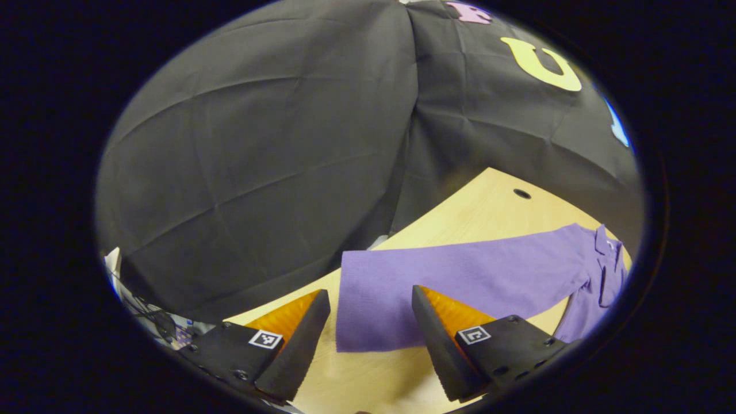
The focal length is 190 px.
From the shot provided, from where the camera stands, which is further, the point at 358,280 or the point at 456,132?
the point at 456,132

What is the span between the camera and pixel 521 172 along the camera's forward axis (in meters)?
0.495

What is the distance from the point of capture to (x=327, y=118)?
47.1cm

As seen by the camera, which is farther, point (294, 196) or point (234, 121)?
point (294, 196)

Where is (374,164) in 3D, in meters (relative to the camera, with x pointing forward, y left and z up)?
(0.720, -0.025, 0.211)

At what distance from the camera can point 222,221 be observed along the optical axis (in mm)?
386

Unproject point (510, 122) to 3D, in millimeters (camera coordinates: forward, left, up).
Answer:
(439, -517, 362)

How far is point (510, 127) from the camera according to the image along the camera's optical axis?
1.488 feet

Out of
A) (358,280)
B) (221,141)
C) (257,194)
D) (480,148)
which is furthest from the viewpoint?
(480,148)

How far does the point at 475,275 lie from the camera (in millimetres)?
180

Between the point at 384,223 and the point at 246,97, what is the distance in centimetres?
87.9

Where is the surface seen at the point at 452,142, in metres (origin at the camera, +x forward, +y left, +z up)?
(0.694, -0.369, 0.337)

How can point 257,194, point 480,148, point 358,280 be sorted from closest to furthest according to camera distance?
point 358,280, point 257,194, point 480,148

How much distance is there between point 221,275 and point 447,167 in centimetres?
102.4

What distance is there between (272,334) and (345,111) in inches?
23.99

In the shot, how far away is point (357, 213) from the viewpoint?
772mm

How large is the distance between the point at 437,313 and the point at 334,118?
0.575 m

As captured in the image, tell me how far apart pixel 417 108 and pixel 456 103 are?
0.624 feet

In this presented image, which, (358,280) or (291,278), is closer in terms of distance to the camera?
(358,280)

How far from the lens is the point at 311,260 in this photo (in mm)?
688

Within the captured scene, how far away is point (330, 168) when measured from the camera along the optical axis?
571 mm

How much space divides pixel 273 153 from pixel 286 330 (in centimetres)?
47.7

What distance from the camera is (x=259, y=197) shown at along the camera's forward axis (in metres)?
0.448
